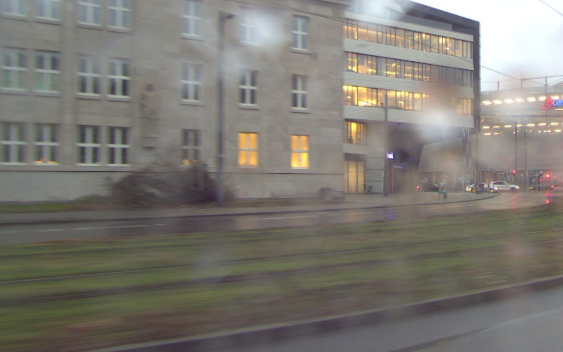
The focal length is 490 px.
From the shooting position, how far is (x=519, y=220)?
50.9 ft

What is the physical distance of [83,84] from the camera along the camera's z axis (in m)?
31.6

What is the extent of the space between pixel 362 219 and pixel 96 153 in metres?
21.4

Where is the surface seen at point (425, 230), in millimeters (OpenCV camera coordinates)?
(3721, 1352, 12372)

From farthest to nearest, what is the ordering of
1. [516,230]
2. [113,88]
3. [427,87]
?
[427,87]
[113,88]
[516,230]

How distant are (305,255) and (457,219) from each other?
360 inches

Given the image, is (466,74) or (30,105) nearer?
(30,105)

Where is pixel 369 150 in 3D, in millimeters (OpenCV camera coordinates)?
(10810, -2957, 58803)

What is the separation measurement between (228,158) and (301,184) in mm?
4737

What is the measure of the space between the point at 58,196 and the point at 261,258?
20348mm

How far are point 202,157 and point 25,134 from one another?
28.1 ft

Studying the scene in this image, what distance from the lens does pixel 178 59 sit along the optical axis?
27.4 meters

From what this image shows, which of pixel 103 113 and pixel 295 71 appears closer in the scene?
pixel 103 113

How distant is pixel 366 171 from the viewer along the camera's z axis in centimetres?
5895

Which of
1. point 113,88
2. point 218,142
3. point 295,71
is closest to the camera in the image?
point 218,142

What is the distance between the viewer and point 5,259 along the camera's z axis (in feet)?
26.7

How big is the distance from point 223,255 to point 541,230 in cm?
873

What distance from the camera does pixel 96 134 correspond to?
105 ft

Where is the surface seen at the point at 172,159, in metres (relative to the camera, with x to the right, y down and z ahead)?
(-5.88, -0.88, 27.33)

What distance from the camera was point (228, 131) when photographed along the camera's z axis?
28.3m

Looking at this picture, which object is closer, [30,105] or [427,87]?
[30,105]

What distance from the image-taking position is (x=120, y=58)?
91.0ft

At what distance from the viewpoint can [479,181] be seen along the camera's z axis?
5950 centimetres
